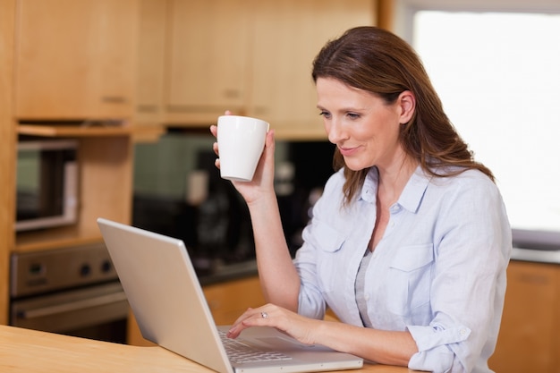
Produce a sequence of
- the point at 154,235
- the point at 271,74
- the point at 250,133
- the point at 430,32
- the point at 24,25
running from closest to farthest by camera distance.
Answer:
1. the point at 154,235
2. the point at 250,133
3. the point at 24,25
4. the point at 271,74
5. the point at 430,32

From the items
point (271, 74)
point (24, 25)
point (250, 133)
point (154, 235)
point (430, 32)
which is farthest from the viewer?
point (430, 32)

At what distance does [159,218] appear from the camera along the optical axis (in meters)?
3.99

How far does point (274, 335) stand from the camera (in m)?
1.78

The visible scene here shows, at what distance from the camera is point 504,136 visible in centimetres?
468

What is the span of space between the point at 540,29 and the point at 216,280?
236cm

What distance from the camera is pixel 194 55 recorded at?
11.7 feet

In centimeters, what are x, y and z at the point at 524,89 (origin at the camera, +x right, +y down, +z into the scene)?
(136, -54, 461)

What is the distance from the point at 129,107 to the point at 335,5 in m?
1.60

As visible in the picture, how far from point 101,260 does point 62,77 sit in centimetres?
71

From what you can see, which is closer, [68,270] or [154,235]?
[154,235]

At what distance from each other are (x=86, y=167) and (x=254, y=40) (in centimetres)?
103

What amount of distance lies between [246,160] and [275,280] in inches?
14.2

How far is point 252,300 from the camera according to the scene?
12.2ft

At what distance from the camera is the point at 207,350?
1468 millimetres

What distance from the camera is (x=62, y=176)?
3145 millimetres

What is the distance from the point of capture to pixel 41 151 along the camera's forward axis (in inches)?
120

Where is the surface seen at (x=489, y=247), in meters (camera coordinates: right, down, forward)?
(0.42, 0.12, 1.64)

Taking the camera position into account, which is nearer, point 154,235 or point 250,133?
point 154,235

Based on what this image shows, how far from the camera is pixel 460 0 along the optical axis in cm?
463

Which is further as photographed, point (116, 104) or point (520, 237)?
point (520, 237)

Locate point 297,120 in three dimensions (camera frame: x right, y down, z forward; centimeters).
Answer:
(9, -34, 422)
